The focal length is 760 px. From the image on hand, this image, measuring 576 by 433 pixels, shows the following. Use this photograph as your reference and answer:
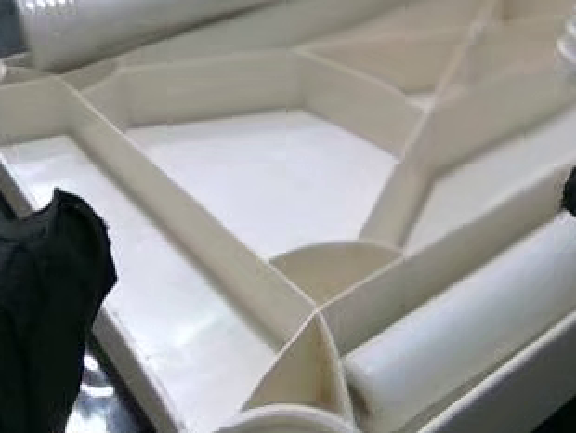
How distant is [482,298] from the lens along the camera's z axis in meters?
0.208

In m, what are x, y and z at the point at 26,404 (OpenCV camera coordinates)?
(-0.026, 0.019, 0.079)

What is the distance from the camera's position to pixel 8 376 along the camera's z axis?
75mm

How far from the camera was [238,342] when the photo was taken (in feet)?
0.817

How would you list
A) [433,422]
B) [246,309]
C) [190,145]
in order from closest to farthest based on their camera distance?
[433,422] < [246,309] < [190,145]

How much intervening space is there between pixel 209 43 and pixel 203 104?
0.050m

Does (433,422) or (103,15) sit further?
(103,15)

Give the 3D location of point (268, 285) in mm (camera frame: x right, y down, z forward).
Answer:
(-6, 21, 239)

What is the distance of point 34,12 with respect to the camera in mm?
401

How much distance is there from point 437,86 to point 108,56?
183mm

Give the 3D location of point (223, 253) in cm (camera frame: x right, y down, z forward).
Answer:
(-2.2, 1.2, 26.3)

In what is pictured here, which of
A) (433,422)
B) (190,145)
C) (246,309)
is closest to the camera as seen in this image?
(433,422)

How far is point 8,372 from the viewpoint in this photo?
7.5 cm

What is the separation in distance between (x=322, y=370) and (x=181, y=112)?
0.232 metres

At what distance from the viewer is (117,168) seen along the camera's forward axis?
35.6 centimetres

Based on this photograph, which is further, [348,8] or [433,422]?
[348,8]

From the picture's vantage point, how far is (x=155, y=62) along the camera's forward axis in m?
0.419

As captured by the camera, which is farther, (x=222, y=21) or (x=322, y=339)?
(x=222, y=21)

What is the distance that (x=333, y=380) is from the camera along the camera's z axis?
19.5cm

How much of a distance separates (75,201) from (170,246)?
20.3 centimetres

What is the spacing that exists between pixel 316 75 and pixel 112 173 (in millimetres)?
118

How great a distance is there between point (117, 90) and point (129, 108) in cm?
1.1

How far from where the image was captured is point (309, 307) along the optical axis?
218 mm
